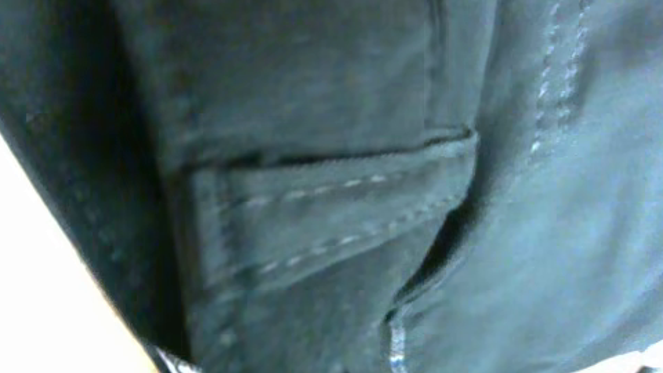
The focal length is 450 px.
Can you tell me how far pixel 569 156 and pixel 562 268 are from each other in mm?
89

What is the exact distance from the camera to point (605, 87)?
20.9cm

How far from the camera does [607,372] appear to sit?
47.3 cm

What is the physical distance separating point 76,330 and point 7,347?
0.70 inches

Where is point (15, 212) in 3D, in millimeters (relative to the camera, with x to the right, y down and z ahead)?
(-75, 6, 100)

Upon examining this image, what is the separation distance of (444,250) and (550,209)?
0.068 meters

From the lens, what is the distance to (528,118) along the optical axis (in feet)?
0.636

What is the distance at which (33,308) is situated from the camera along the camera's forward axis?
115mm

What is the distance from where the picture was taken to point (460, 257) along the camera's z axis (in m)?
0.224

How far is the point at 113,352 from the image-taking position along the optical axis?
0.449 ft

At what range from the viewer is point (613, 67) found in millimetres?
205

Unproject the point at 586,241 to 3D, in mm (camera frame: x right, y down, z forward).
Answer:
(150, 32, 278)

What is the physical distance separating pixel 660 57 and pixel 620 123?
3.3cm

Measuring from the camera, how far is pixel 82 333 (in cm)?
12.7

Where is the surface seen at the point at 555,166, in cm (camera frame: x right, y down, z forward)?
(10.6, -1.0, 22.2)

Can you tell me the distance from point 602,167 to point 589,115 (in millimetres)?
46

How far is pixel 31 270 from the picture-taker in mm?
109

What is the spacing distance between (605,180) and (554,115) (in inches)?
3.04
